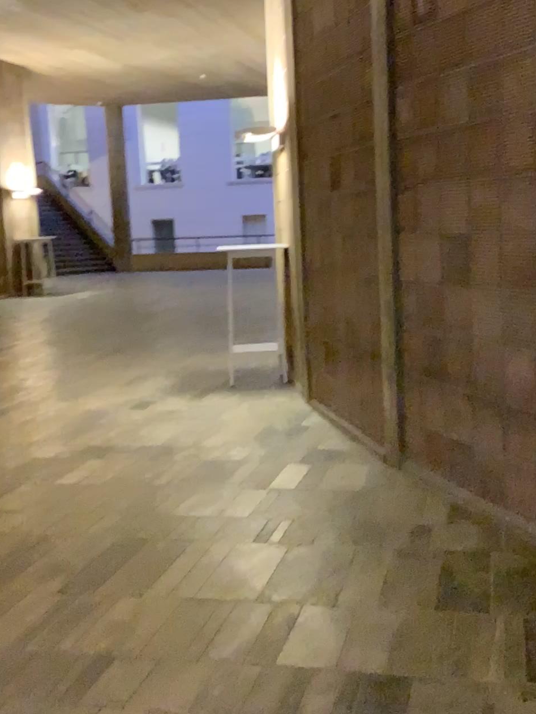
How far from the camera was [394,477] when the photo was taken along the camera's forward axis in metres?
4.84

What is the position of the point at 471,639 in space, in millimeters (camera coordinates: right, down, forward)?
(675, 935, 3015)

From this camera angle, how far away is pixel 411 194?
15.5 ft

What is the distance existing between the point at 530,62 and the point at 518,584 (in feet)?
6.79

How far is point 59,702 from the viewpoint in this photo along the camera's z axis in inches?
110

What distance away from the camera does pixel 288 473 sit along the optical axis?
4.98 m

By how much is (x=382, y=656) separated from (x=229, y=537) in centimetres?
127

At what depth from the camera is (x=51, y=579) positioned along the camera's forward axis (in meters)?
3.73

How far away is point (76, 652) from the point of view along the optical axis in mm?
3109

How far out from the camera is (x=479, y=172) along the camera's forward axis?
4.05 m

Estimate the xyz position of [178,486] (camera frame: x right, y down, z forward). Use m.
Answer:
(-0.47, 0.68, 4.83)

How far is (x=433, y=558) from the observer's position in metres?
3.72

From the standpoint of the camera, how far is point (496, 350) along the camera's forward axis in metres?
4.06

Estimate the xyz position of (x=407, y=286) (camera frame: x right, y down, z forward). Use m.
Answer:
(0.76, -0.38, 4.89)
